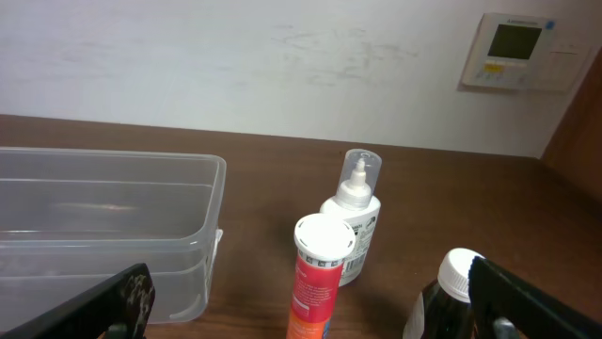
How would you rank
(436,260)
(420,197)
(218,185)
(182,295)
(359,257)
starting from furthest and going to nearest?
(420,197) → (436,260) → (359,257) → (218,185) → (182,295)

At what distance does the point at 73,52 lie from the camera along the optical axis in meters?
0.540

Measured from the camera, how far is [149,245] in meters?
0.206

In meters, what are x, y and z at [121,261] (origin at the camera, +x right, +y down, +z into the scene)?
(-0.122, 0.064, 0.209)

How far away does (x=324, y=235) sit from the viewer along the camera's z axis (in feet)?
0.552

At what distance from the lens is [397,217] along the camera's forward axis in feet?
1.387

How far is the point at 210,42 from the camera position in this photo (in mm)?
543

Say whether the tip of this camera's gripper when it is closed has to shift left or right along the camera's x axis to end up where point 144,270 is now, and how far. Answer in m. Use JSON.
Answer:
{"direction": "left", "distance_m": 0.043}

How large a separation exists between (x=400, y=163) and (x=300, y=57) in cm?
26.8

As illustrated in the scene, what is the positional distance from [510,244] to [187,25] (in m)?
0.599

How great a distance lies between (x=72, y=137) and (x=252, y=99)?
0.326 m

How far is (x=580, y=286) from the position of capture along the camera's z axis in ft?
1.121

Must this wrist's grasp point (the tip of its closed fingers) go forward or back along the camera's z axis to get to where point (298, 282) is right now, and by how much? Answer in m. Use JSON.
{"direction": "forward", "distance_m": 0.084}

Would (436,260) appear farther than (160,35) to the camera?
No

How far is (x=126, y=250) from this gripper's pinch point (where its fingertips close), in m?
0.160

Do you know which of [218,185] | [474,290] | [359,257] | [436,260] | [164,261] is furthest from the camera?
[436,260]

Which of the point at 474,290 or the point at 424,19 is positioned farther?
the point at 424,19

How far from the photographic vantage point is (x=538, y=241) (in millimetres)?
405

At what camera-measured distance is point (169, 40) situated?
1.768 ft

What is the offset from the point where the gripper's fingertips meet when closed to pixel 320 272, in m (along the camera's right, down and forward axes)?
(0.012, 0.022, 0.072)

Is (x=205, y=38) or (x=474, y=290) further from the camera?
(x=205, y=38)

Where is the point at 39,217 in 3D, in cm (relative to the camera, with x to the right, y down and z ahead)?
(-27.1, 5.1, 31.7)

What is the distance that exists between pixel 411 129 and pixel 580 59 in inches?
12.33

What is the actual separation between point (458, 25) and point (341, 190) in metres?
0.444

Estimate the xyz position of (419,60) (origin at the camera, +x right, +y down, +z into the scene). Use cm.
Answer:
(22.1, -19.7, 55.5)

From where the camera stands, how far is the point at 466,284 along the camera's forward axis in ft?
0.291

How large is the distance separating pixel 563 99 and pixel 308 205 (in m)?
0.562
